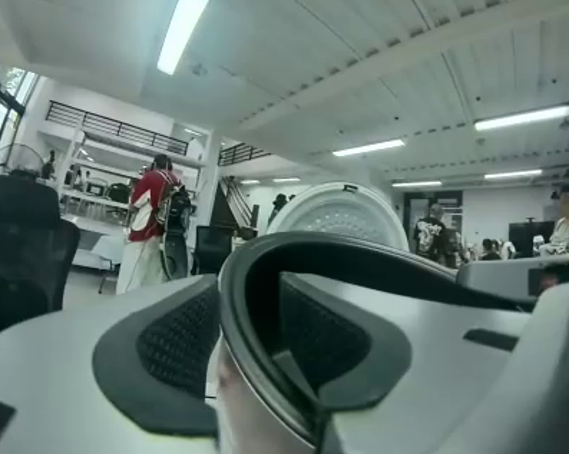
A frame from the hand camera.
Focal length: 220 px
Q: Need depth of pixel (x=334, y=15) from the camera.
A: Roughly 48.6 inches.
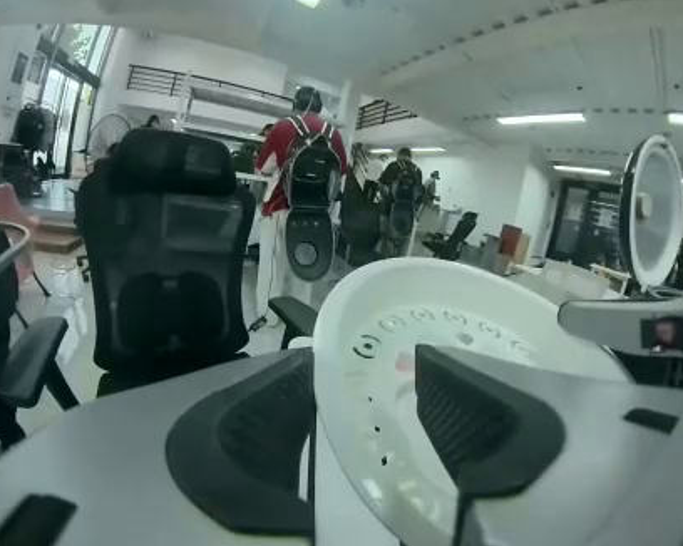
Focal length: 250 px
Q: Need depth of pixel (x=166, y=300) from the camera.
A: Roughly 27.1 inches.
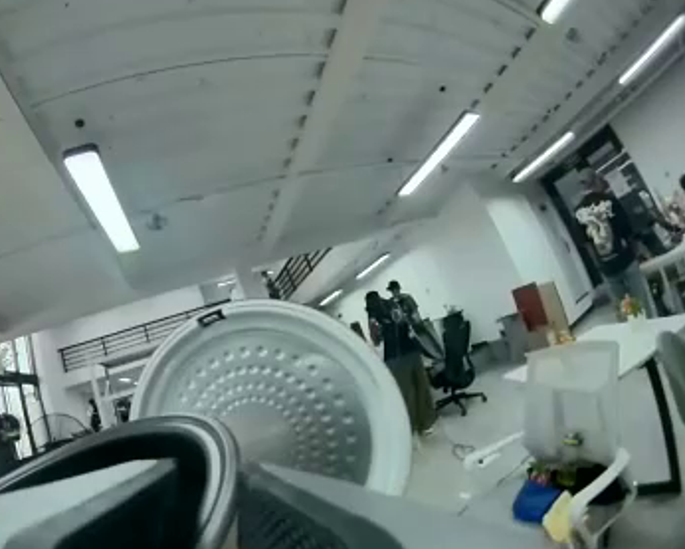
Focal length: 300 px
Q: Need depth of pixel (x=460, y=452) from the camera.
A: Roughly 95.4 inches.
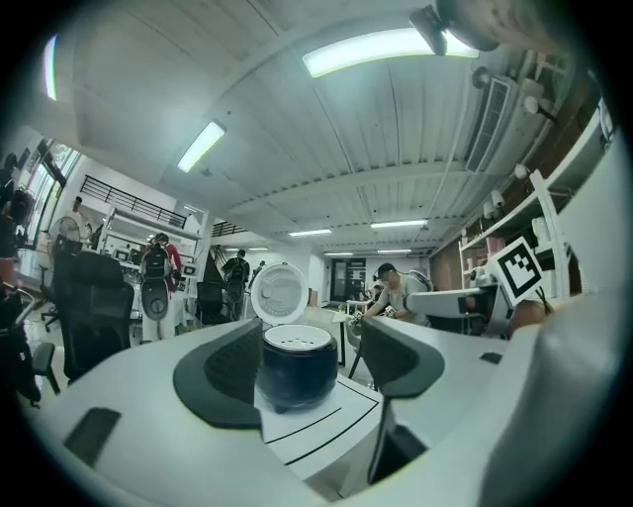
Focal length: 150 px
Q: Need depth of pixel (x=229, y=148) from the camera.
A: Roughly 68.0 inches.
